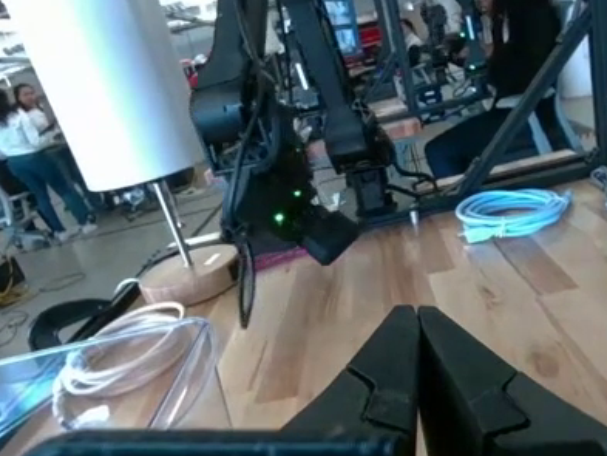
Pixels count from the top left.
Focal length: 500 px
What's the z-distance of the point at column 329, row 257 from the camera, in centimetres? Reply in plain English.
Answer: The camera is separated from the point at column 329, row 257 by 57.8 cm.
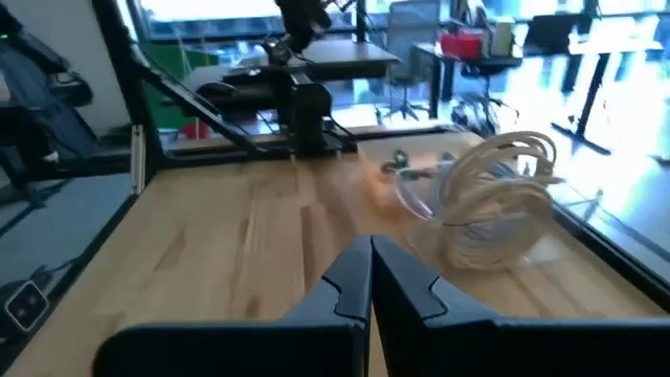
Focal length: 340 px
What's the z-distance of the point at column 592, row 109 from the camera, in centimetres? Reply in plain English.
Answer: The camera is separated from the point at column 592, row 109 by 298.9 cm.
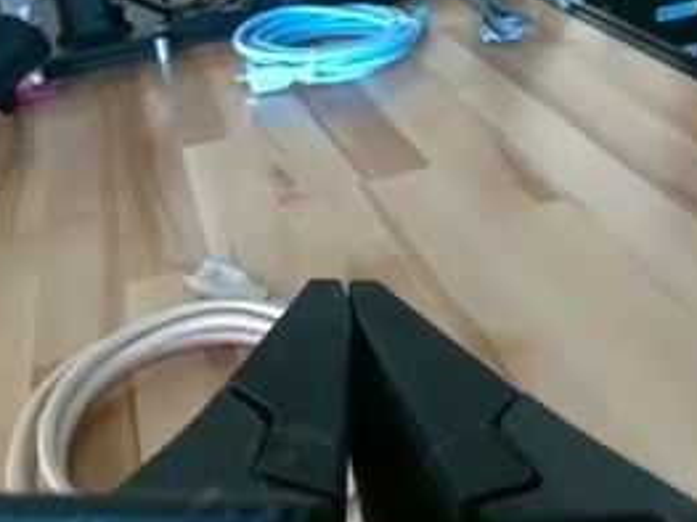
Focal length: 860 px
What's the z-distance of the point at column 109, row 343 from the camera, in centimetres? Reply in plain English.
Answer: The camera is separated from the point at column 109, row 343 by 36.4 cm.
